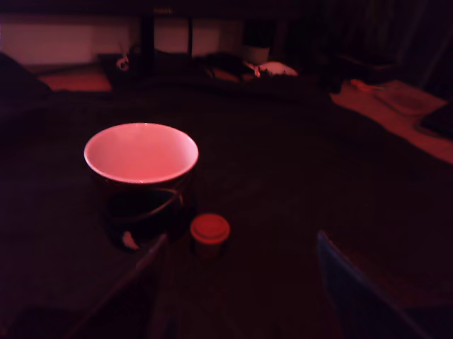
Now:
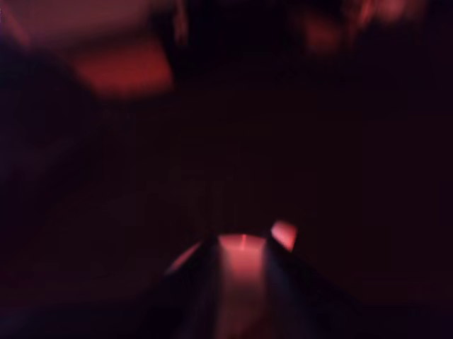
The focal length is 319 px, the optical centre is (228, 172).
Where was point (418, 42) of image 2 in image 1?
[291, 80]
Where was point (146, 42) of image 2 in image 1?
[94, 66]
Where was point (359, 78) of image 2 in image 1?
[250, 94]
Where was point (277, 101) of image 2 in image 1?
[193, 101]
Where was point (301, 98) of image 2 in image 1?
[209, 101]
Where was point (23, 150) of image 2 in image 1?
out of view
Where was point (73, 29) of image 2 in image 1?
[33, 52]
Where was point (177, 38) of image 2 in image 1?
[120, 64]
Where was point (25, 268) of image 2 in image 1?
out of view
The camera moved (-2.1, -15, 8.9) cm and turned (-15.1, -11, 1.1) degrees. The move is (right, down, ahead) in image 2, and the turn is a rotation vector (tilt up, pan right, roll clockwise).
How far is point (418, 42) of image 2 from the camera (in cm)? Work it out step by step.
In image 1: (291, 80)
Lens distortion: small
Without the rotation = (291, 80) rotated by (15.1, 11, -1.1) degrees = (368, -33)
Parallax in y = -33 - 42 = -75 px
Pixels from centre = -33 - 172 = -205 px
Depth = (focal length * move down - pixels from centre * move ahead) / parallax = (319 * (-15) - (-205) * 8.9) / (-75) = (-4785 - (-1824.5)) / (-75) = -2960.5 / (-75) = 39.5 cm
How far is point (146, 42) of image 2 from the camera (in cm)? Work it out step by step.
In image 1: (94, 66)
Lens distortion: small
Without the rotation = (94, 66) rotated by (15.1, 11, -1.1) degrees = (146, -26)
Parallax in y = -26 - 42 = -68 px
Pixels from centre = -26 - 172 = -198 px
Depth = (focal length * move down - pixels from centre * move ahead) / parallax = (319 * (-15) - (-198) * 8.9) / (-68) = (-4785 - (-1762.2)) / (-68) = -3022.8 / (-68) = 44.5 cm
